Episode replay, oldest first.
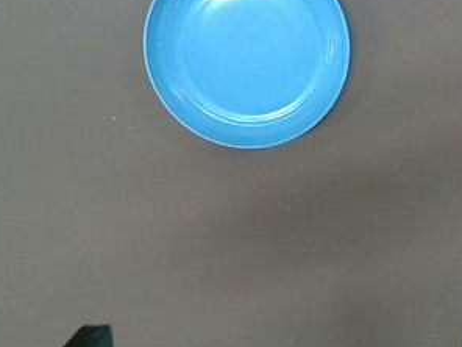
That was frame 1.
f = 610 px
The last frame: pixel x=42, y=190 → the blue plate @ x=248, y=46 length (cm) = 26.8
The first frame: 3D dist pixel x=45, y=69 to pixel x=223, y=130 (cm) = 18.9
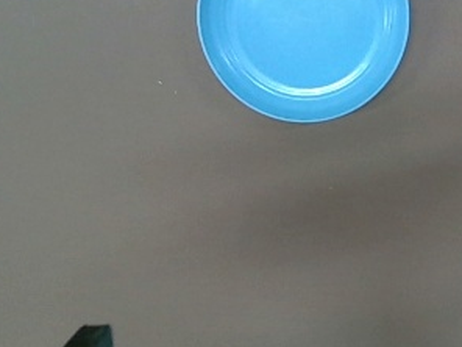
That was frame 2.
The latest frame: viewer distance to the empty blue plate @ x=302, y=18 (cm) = 56.4
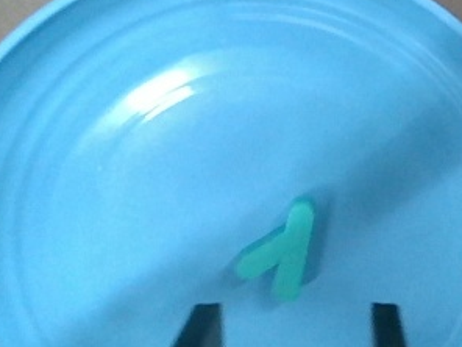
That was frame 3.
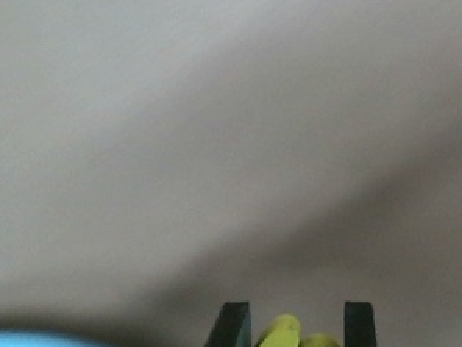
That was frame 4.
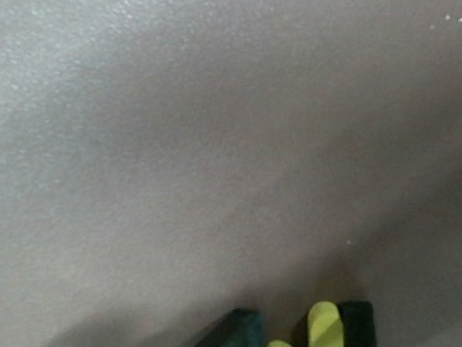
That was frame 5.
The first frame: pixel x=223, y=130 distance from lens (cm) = 61.6
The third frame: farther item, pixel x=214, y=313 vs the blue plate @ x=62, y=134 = blue plate @ x=62, y=134
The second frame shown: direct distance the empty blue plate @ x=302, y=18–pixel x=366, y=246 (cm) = 24.8
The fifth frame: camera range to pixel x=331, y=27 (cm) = 14.8
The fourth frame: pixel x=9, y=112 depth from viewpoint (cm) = 23.3
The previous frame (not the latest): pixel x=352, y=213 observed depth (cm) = 23.2
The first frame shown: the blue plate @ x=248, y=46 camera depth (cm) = 59.3
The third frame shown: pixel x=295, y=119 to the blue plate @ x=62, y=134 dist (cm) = 7.3
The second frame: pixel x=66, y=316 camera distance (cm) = 72.4
